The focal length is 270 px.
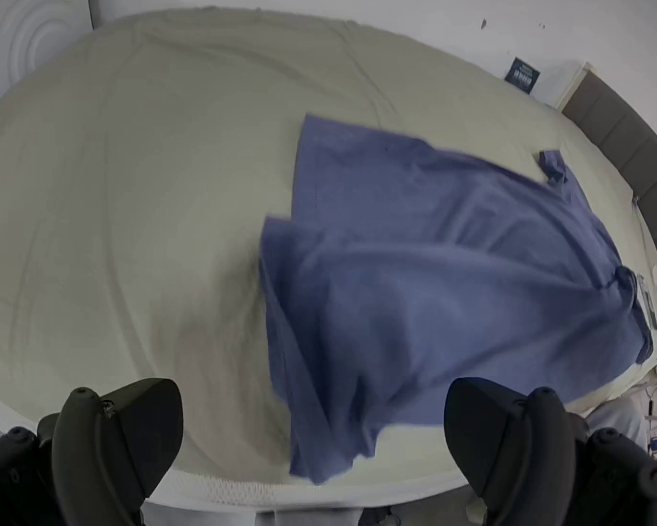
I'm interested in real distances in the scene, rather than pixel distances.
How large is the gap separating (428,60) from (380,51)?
0.172 m

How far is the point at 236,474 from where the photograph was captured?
13.2cm

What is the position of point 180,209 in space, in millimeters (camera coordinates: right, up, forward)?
(-127, 46, 207)

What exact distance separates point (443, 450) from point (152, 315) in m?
0.235

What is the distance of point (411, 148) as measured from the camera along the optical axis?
0.295m

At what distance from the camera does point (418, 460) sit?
0.156 m

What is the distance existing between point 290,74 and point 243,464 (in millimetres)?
479

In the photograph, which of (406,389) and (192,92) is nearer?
(406,389)

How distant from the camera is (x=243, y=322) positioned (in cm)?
17.8

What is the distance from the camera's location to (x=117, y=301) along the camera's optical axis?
16.0 cm

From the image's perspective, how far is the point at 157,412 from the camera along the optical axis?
0.223 feet

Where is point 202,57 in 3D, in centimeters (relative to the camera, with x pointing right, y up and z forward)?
(-21.8, 36.4, 35.4)

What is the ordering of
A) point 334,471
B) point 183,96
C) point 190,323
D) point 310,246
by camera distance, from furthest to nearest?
point 183,96 → point 310,246 → point 190,323 → point 334,471

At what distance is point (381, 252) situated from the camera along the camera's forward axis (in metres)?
0.210

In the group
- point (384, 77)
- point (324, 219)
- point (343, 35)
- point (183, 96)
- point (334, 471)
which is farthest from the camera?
point (343, 35)

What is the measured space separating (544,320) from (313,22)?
0.904 m

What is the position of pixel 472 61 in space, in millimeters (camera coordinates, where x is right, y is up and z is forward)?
(636, 856, 855)

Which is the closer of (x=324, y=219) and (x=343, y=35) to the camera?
(x=324, y=219)

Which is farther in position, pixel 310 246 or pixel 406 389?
pixel 310 246

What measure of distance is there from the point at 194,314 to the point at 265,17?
867 millimetres

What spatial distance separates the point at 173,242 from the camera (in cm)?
19.3

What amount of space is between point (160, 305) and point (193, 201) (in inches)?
3.77

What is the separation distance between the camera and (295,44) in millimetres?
445
